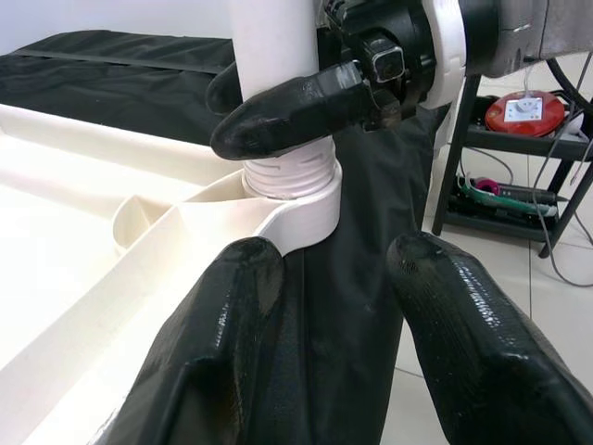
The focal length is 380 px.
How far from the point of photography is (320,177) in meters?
0.195

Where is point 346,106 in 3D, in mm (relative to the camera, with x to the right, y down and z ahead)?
(20, -44, 148)

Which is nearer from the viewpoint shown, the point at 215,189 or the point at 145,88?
the point at 215,189

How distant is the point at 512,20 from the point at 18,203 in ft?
0.992

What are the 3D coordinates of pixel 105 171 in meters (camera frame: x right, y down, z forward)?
(-0.128, -0.031, 0.250)

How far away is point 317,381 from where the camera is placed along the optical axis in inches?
6.78

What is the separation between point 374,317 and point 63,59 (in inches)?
19.73

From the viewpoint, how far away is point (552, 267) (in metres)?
0.971

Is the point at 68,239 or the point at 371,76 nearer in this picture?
the point at 371,76

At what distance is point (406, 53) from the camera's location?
14.0cm

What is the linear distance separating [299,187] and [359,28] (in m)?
0.079

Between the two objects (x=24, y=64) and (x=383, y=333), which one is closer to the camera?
(x=383, y=333)

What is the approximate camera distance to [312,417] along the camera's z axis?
161 mm

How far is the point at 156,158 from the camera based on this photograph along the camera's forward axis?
234mm

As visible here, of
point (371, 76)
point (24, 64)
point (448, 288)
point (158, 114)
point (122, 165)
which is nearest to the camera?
point (448, 288)

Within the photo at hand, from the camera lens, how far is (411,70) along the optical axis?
14.4cm

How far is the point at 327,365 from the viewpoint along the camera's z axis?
6.96 inches

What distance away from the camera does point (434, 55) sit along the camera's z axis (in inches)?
5.55

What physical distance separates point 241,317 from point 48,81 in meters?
0.483

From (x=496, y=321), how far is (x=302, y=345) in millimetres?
135

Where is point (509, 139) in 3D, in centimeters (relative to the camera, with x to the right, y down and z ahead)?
(50.8, -18.9, 89.6)

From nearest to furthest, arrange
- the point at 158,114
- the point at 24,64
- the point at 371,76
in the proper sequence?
the point at 371,76
the point at 158,114
the point at 24,64

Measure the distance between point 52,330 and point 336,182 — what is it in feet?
0.477
